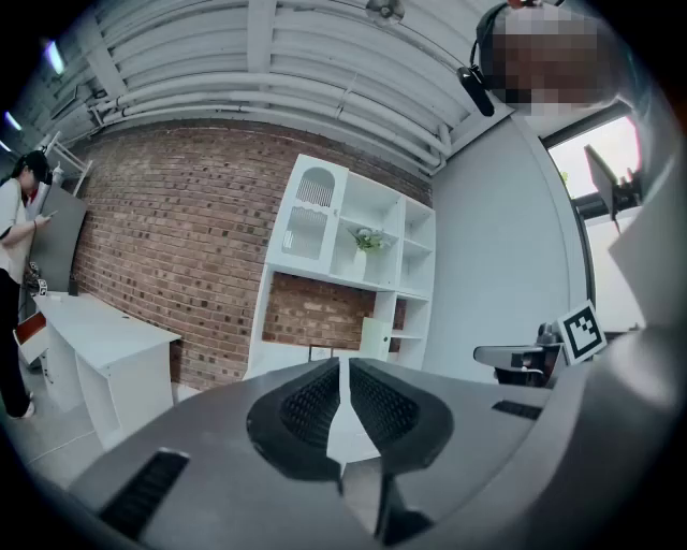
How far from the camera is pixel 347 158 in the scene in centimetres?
125.9

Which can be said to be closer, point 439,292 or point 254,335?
point 254,335

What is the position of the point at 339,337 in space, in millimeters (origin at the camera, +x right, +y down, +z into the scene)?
(-25, 431, 1098)

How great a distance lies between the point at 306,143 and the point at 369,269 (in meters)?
1.215

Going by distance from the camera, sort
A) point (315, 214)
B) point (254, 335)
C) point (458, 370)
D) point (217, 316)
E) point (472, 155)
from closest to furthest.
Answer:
point (254, 335) → point (315, 214) → point (217, 316) → point (458, 370) → point (472, 155)

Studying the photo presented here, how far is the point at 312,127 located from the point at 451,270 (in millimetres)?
1774

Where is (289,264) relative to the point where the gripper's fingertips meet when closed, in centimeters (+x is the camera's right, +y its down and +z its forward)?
(-25.6, -10.8, 61.2)

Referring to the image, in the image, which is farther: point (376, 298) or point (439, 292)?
point (439, 292)

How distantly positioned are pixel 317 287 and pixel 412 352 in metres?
0.810

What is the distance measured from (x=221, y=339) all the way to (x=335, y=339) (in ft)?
2.491

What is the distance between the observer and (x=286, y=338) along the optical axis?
3.241ft

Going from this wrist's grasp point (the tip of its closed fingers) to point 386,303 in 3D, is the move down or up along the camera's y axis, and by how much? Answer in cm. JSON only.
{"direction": "down", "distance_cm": 11.2}

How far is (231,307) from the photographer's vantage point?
35.31 inches

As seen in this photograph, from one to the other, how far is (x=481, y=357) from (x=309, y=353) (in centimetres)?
93.3

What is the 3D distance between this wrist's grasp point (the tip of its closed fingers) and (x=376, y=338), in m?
0.855

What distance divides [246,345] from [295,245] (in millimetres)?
726

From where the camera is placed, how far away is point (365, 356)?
0.953 meters

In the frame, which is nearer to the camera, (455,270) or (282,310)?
(282,310)

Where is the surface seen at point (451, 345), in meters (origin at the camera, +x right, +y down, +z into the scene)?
(0.832, 0.531, 1.061)

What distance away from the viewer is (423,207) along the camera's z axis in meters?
1.065

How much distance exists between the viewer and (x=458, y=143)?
1.096m

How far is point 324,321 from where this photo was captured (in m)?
1.076

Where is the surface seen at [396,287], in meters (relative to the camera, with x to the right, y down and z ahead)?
(0.311, 0.063, 0.917)

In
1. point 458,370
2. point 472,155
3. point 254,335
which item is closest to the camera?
point 254,335

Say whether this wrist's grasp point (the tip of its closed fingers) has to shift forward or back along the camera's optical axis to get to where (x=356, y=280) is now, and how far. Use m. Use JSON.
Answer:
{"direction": "forward", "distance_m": 0.740}

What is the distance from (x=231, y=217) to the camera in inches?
36.83

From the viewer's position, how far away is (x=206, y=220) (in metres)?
0.878
